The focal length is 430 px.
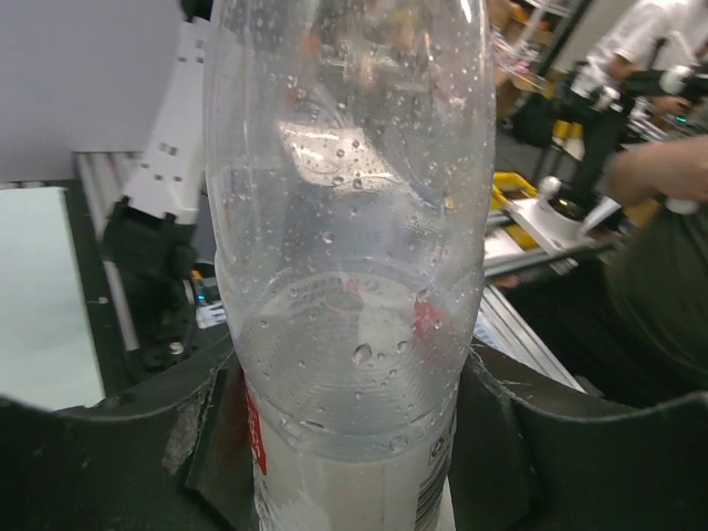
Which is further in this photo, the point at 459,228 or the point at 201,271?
the point at 201,271

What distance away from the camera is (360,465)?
8.6 cm

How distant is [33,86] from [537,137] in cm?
328.2

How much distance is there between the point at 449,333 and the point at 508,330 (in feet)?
2.25

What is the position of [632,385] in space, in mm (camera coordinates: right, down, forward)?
(533, 227, 832)

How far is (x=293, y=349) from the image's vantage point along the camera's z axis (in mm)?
80

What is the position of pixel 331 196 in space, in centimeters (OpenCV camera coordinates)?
(-0.5, -1.2, 7.4)

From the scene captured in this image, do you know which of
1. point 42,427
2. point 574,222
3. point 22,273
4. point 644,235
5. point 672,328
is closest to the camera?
point 42,427

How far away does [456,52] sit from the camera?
72 millimetres

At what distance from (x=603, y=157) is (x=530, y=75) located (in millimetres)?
2499

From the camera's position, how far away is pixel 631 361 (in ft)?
2.78

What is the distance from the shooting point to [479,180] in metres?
0.08

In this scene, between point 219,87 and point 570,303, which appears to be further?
point 570,303

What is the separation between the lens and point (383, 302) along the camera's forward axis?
0.255ft

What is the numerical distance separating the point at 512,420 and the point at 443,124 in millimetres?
52

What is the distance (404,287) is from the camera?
7.8cm

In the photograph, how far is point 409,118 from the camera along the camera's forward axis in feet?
0.24
